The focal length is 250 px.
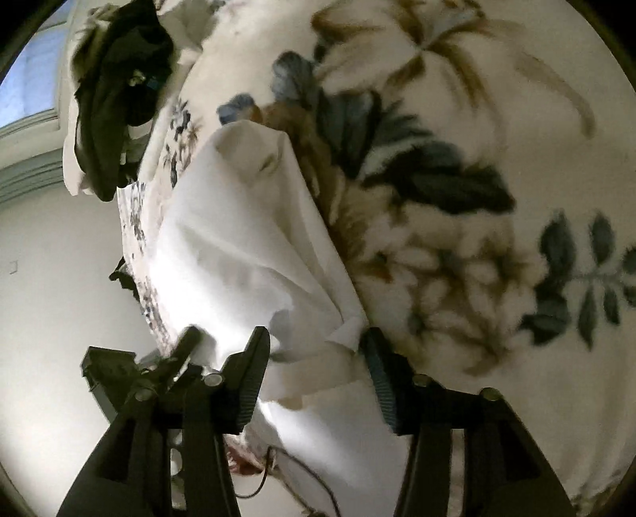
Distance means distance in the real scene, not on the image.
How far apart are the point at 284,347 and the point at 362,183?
93 millimetres

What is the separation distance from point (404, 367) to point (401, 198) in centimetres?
7.3

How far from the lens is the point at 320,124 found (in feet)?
0.39

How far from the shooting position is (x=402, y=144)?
0.09 meters

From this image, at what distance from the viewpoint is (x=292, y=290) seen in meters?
0.12

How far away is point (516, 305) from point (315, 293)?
0.317 ft

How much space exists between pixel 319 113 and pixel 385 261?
0.295ft

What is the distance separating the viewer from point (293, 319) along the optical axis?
120mm

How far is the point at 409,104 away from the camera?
0.278 feet

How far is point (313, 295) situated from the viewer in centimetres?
12.0

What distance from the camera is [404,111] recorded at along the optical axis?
0.287 feet

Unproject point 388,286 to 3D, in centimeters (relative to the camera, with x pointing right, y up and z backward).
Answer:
(3.5, -0.8, -11.8)

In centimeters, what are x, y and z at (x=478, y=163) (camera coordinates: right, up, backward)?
(6.5, 4.3, -7.5)

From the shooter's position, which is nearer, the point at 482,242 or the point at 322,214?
the point at 482,242

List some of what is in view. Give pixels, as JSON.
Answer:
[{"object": "cable", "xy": [307, 465]}, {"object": "blanket", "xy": [517, 100]}]

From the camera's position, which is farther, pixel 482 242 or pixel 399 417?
pixel 482 242

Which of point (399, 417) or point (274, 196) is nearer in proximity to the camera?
point (399, 417)

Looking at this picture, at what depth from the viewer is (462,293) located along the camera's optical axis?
0.09 m
